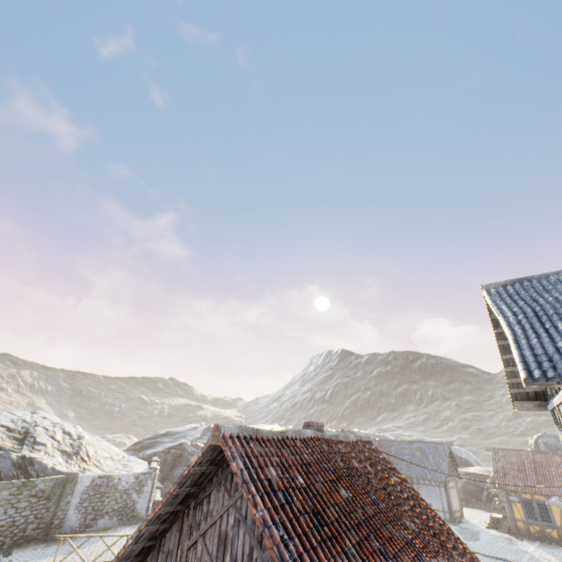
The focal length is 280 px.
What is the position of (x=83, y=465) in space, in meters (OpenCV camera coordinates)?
(-16.63, 15.59, 23.70)

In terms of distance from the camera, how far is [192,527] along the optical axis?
5.25 metres

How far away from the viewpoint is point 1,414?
2523cm

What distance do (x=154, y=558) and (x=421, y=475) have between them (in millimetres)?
29368

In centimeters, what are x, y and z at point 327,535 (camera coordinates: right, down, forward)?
(76, 413, 457)

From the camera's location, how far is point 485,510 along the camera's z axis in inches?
1158

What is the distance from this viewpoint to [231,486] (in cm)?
515

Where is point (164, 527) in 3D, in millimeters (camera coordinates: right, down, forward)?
(-2247, 4756, 5426)

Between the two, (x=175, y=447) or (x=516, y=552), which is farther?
(x=175, y=447)

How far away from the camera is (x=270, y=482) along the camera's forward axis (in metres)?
4.70

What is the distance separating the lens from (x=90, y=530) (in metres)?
17.8

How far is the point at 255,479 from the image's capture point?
4.50 m

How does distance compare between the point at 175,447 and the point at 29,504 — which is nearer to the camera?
the point at 29,504

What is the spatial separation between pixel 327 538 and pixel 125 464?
31.3 metres

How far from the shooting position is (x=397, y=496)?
307 inches

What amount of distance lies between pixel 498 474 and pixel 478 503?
37.8 ft

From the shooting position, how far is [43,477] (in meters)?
18.2

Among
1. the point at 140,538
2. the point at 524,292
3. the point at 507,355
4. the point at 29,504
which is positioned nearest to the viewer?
the point at 140,538

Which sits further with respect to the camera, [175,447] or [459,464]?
[459,464]

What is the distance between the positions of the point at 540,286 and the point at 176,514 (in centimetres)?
983

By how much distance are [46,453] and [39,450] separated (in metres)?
0.49

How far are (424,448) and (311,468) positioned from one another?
1167 inches

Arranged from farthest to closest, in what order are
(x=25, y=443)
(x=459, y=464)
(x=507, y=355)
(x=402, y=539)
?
(x=459, y=464), (x=25, y=443), (x=507, y=355), (x=402, y=539)
